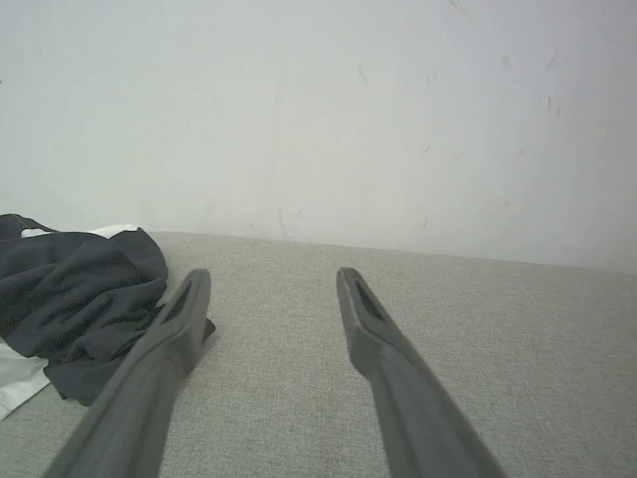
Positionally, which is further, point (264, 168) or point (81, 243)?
point (264, 168)

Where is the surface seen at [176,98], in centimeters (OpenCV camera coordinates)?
(-23.7, -23.4, 51.6)

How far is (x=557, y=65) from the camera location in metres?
0.479

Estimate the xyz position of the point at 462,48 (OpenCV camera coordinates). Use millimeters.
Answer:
(205, -271, 472)

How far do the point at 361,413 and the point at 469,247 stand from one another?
0.483 metres

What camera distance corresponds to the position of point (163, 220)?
63.4 centimetres

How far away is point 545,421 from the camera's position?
0.241m

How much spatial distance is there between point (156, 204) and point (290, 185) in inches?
10.72

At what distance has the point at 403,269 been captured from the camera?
413 mm

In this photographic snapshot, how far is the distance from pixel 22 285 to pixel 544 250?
2.501 feet

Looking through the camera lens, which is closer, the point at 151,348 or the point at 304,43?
the point at 151,348

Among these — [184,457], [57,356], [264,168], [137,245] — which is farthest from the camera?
[264,168]

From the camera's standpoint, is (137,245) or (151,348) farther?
(137,245)

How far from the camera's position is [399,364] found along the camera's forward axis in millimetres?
70

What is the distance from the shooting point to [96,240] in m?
0.279

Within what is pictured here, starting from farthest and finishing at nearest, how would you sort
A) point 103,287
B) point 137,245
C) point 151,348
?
point 137,245
point 103,287
point 151,348

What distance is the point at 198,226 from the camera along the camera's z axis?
636mm

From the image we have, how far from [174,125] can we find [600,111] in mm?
673

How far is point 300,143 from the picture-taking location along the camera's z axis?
1.794ft

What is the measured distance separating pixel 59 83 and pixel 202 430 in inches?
24.28

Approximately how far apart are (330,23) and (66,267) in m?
0.454

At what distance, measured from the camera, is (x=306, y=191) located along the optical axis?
59.1cm

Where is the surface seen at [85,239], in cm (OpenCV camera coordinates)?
(-21.4, 0.1, 27.9)
